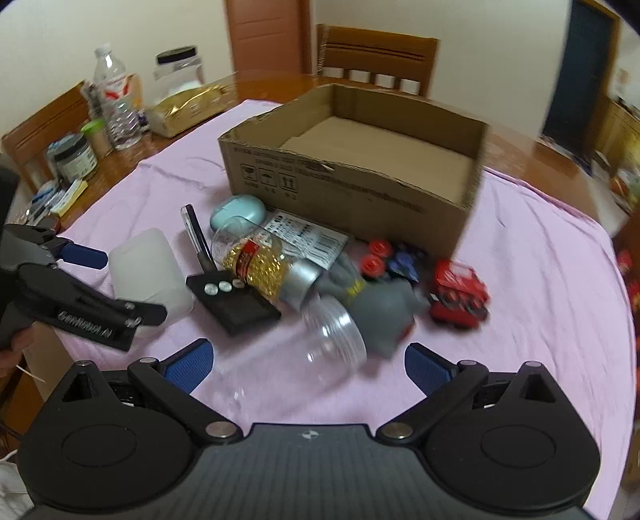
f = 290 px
In this picture, how far from the camera is point (287, 374)? Round it. Write numbers in words. Twenty-one centimetres.
When you look at this picture and think about how far things are from the camera, which would you say is nearer, point (86, 142) or point (288, 228)? Point (288, 228).
Does point (436, 37) or point (309, 175) sit farther from the camera? Point (436, 37).
is the camera less than 70 centimetres away from point (332, 131)
(Y/N) Y.
Need depth of point (383, 363) from the camera. Round it. Write numbers in words. Twenty-one centimetres.
